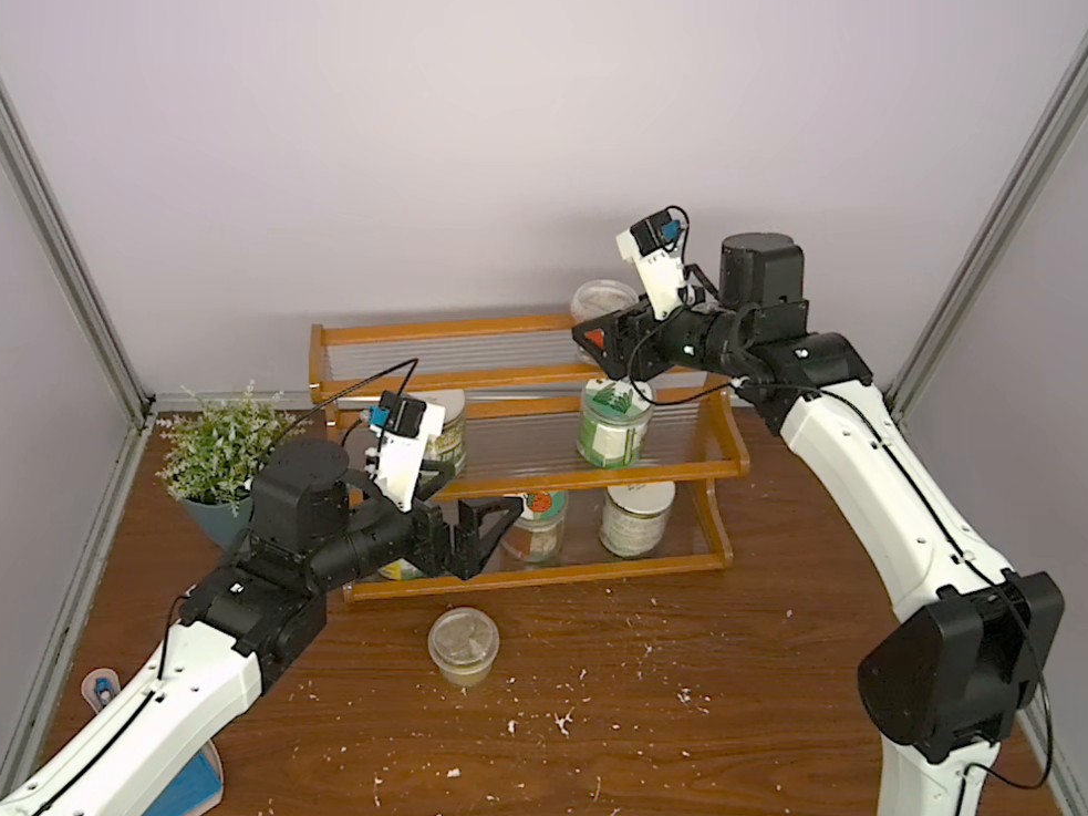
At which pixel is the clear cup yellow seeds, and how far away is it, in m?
(464, 641), 0.908 m
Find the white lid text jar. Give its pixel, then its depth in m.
(633, 514), 0.977 m
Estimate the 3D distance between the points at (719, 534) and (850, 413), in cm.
45.9
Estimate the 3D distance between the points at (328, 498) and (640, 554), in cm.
55.8
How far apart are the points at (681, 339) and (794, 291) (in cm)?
11.2
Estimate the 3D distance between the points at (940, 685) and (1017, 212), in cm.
75.0
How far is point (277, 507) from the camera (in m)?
0.555
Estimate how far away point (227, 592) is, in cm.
56.8
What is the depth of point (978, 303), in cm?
108.4
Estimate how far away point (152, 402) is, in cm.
128.2
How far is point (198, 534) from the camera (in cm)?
105.9
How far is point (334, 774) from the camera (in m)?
0.880
